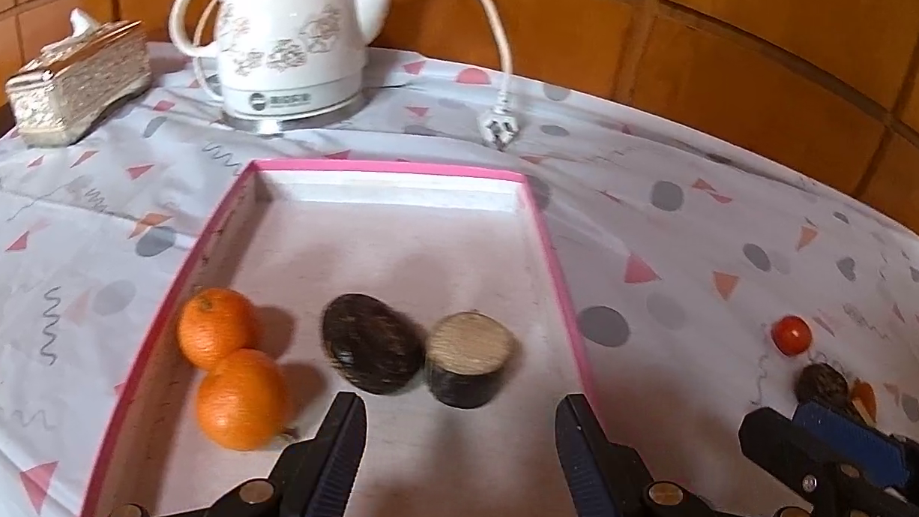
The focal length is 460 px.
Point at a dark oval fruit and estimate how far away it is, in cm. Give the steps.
Location: (372, 345)
Edges: (322, 315), (415, 373)
Size in pixels = sqrt((415 - 322)**2 + (373 - 315)**2) = 110 px
Physical size ~ 4.5 cm
Distance from the camera = focal length * physical size / size in pixels = 460 * 4.5 / 110 = 18.8 cm
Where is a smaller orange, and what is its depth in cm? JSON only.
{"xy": [219, 325], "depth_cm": 17.3}
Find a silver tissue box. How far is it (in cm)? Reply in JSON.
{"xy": [115, 53], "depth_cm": 37.6}
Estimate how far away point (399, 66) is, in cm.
46.5
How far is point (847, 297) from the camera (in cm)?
32.7
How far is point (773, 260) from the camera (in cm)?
34.5
